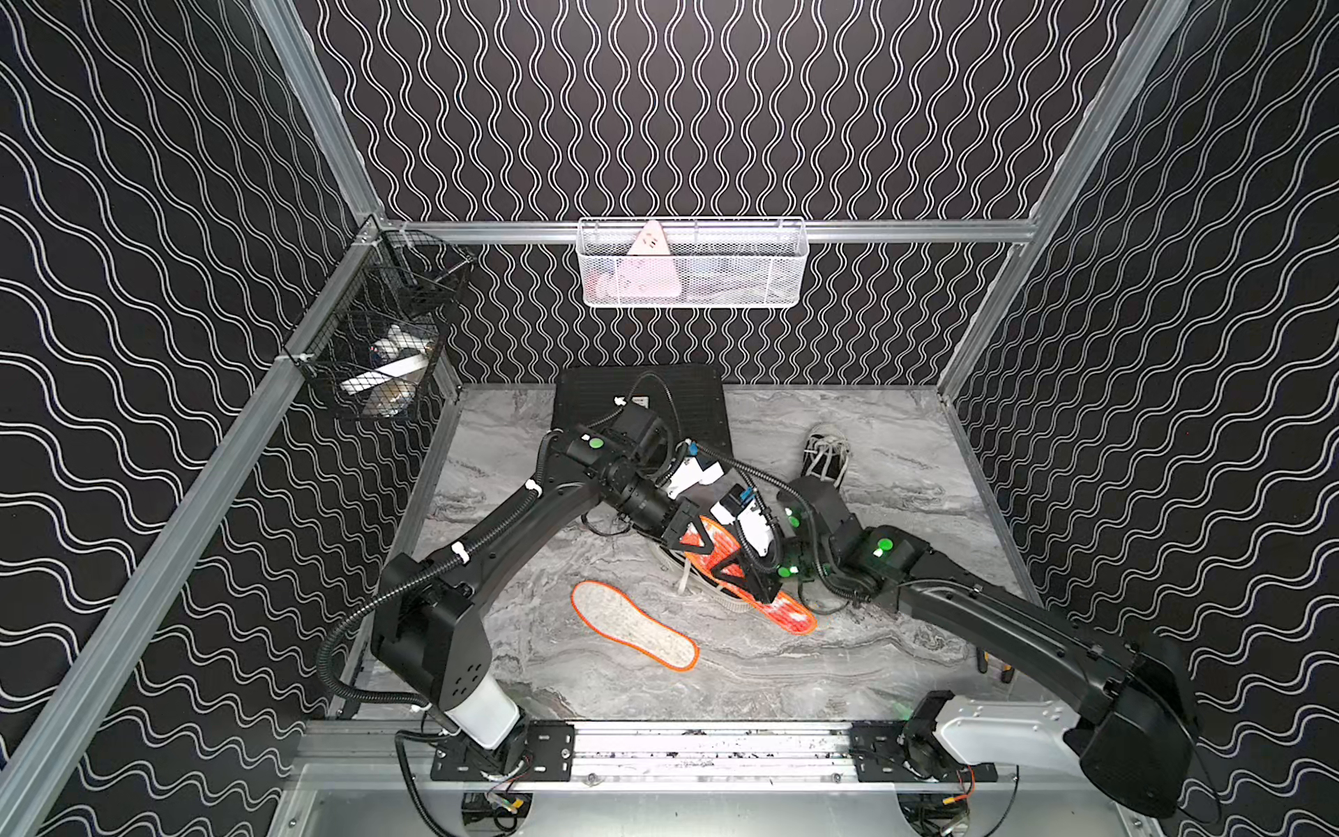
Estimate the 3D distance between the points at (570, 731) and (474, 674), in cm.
36.9
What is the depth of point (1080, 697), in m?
0.434
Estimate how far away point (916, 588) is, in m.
0.521
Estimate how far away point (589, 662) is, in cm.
84.3
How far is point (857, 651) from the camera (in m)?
0.852
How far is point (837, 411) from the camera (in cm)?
119.1
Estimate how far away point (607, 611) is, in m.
0.889
